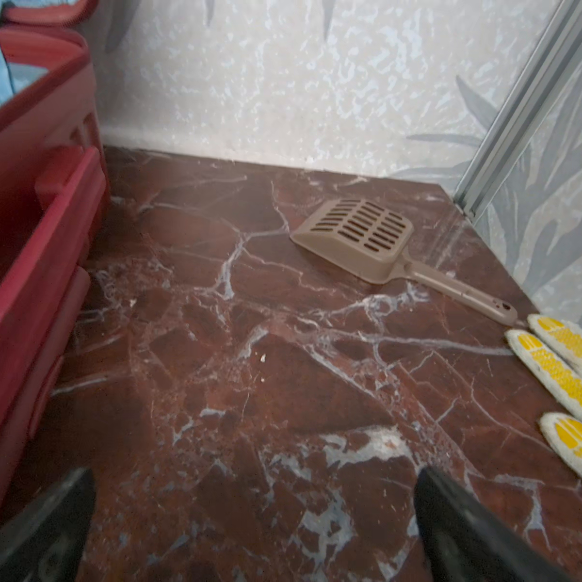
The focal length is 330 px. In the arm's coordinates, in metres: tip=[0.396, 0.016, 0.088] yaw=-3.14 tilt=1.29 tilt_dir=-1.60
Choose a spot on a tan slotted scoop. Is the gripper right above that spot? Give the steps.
Tan slotted scoop: pixel (355, 233)
Where the gripper would land: (237, 548)
Offset right in the image ≈ 0.093 m
Offset up in the image ≈ 0.210 m
Image right, in the arm's axes = (cos(yaw), sin(yaw)) = (cos(-3.14), sin(-3.14)) = (-1.000, -0.002)
Image up, in the arm's axes = (-sin(yaw), cos(yaw)) = (0.002, -1.000)
Move = offset right * image right + offset up * image up = 0.093 * (-1.000, -0.002) + 0.210 * (0.002, -1.000) = (-0.093, -0.210) m
Target = tip + move = (0.396, 0.016) + (-0.093, -0.210) = (0.303, -0.194) m
Distance to move = sqrt((-0.093)^2 + (-0.210)^2) = 0.230 m
Lined up (within 0.02 m)? 0.230 >= 0.02, so no
